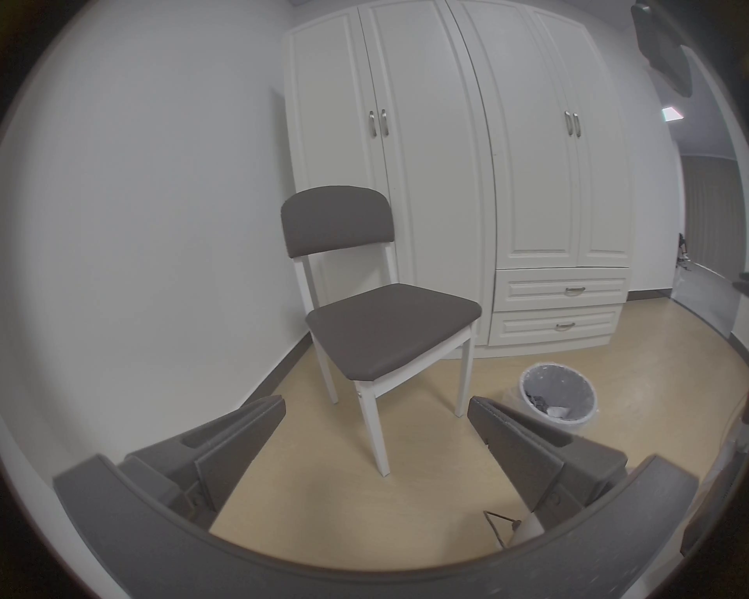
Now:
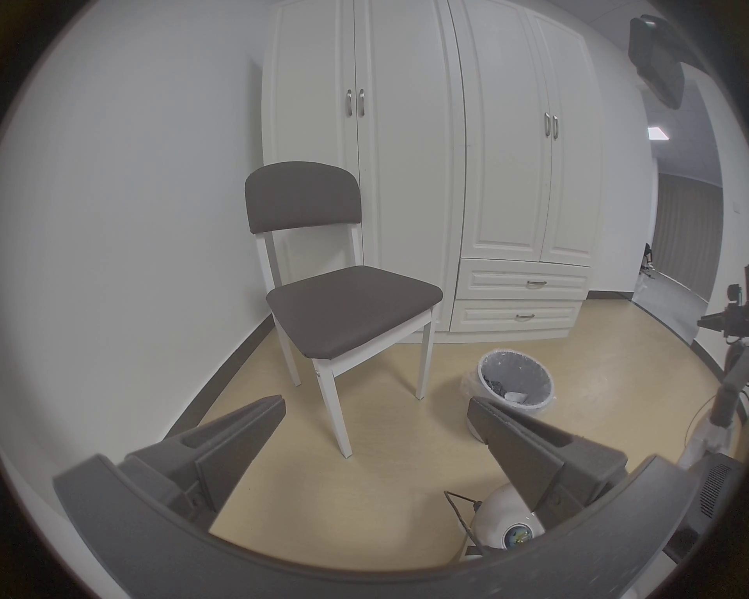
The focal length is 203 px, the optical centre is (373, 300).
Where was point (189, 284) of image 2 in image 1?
[230, 306]
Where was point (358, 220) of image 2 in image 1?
[391, 239]
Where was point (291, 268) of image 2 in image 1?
[327, 287]
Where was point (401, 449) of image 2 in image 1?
[440, 468]
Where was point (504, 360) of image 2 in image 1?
[546, 373]
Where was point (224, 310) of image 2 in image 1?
[264, 330]
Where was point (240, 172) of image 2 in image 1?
[273, 197]
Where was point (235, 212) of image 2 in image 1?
[271, 236]
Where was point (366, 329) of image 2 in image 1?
[407, 350]
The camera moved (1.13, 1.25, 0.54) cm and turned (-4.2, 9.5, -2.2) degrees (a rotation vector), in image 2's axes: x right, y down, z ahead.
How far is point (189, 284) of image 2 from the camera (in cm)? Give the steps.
Same point in image 1: (230, 306)
Lens distortion: too large to triangulate
Depth by eye ≈ 59.1 cm
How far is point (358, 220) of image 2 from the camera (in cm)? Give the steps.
Same point in image 1: (391, 239)
Lens distortion: small
Without the rotation = (391, 239) rotated by (4.2, -9.5, 2.2) degrees = (360, 223)
Disparity in y = 223 − 220 = 3 px, too small to triangulate
Depth by eye ≈ 70.9 cm
